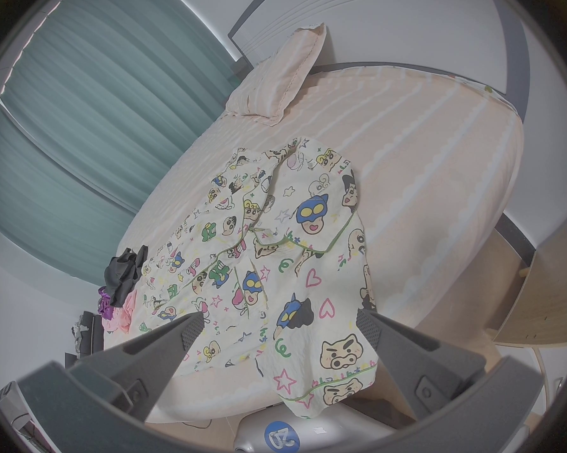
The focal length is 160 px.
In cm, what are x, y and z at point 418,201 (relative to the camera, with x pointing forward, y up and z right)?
(17.4, 3.3, 17.3)

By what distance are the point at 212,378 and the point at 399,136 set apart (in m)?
0.506

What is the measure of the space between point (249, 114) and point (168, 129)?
1106 millimetres

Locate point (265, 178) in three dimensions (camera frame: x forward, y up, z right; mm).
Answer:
(303, 91, -33)

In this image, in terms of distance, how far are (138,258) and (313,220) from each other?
2.268 feet

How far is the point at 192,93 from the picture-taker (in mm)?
1073

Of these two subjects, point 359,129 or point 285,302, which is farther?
point 359,129

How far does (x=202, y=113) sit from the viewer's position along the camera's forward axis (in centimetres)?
122.7

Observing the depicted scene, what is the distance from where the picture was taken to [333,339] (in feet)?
0.491

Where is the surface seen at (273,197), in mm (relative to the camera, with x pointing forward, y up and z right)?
(302, 54, -18)

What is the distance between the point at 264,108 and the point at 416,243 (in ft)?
1.911

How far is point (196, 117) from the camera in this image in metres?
1.220

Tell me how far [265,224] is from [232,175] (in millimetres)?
195

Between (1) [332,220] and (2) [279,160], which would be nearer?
(1) [332,220]

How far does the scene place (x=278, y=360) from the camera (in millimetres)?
152

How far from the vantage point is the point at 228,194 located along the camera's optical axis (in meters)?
0.369

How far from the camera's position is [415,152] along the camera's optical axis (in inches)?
8.03

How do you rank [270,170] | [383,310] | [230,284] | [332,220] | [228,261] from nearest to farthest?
[383,310], [332,220], [230,284], [228,261], [270,170]

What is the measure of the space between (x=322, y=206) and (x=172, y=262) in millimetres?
406

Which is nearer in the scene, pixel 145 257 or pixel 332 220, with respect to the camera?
pixel 332 220

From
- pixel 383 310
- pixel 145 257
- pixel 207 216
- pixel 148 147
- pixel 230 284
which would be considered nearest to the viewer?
pixel 383 310

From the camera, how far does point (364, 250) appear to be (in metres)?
0.177

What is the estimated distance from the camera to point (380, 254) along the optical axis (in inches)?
6.73
